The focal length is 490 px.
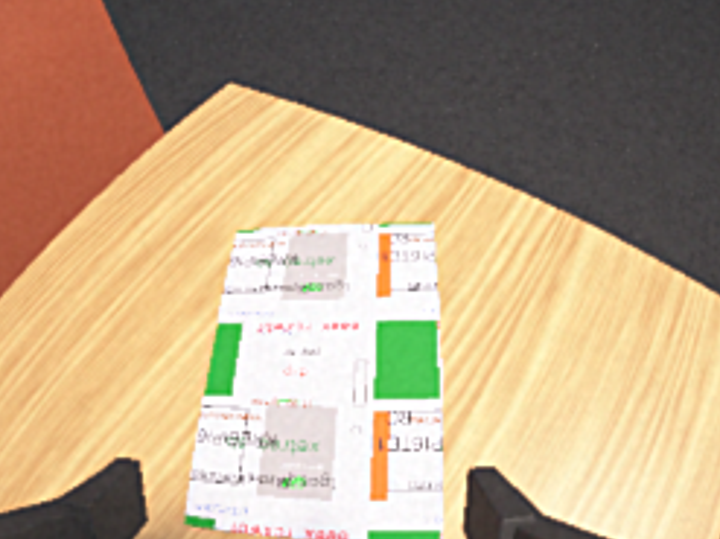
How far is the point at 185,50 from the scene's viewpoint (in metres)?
2.21

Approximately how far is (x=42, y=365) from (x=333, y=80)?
5.849 feet

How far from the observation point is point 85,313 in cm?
32.2

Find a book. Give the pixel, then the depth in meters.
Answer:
(325, 388), 0.261 meters

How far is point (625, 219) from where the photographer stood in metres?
1.34

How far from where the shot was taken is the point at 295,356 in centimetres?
27.4

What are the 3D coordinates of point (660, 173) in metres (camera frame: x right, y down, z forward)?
(1.022, -0.340, 1.444)

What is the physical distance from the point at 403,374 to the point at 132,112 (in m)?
0.58

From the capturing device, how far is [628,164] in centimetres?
147.5

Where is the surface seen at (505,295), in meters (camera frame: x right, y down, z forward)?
(0.091, 0.016, 0.296)

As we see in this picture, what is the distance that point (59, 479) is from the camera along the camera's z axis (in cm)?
25.1

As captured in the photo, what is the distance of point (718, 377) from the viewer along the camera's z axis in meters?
0.25

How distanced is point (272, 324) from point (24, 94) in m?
0.47

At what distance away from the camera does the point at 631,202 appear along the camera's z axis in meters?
1.38
